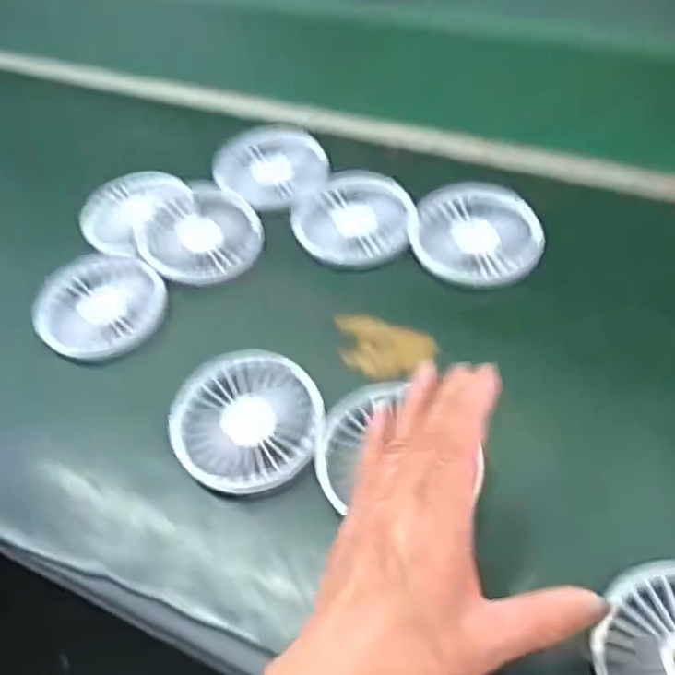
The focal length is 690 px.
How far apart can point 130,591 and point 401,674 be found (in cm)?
17.2

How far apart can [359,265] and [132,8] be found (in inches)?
19.61

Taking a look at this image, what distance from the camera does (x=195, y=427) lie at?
1.362 feet

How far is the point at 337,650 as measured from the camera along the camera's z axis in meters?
0.277

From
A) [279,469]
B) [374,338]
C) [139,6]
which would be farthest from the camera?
[139,6]

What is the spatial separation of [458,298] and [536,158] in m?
0.147

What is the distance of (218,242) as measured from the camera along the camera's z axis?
1.700 feet

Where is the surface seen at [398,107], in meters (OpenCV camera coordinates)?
(0.074, -0.277, 0.833)

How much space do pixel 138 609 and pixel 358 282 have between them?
261mm

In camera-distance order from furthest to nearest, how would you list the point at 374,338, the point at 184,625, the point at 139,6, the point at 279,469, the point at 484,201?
the point at 139,6 → the point at 484,201 → the point at 374,338 → the point at 279,469 → the point at 184,625

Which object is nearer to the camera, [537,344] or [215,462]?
[215,462]

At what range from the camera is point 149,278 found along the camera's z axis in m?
0.498

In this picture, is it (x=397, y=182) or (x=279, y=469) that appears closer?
(x=279, y=469)

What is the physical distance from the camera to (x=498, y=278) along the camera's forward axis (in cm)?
47.3

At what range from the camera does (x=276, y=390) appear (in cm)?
42.6

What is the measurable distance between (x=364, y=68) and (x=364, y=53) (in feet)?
0.053

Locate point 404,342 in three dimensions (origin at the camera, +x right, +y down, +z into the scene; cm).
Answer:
(4.3, 0.3, 44.6)

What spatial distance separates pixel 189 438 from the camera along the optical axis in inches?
16.21

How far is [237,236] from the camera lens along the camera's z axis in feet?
1.711

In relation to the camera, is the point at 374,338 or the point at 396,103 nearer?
the point at 374,338

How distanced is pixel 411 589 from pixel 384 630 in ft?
0.062

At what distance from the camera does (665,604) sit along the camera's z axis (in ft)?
1.076

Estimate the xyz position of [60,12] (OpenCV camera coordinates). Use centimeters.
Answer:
(-31.7, -37.2, 79.2)
